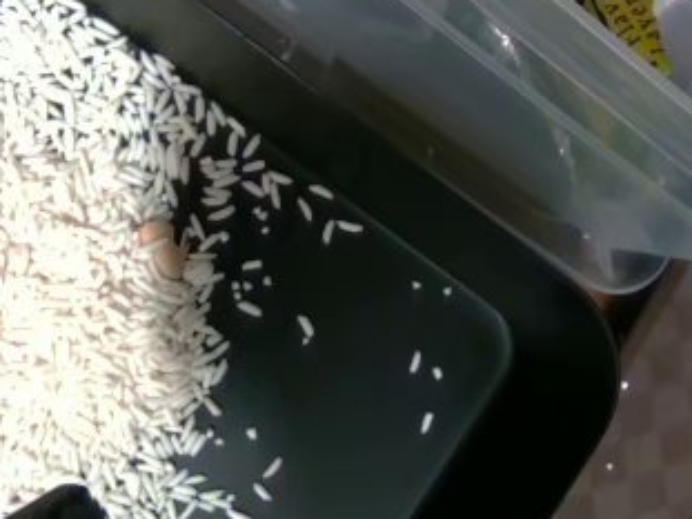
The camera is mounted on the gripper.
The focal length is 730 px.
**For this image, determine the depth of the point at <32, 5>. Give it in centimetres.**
About 17.8 cm.

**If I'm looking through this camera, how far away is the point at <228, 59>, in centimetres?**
About 17.6 cm.

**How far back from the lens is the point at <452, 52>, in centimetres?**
About 14.0 cm.

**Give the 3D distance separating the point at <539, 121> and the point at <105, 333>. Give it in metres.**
About 0.115 m.

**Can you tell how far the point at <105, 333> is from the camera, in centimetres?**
About 18.3 cm.

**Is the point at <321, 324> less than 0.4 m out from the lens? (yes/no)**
Yes.

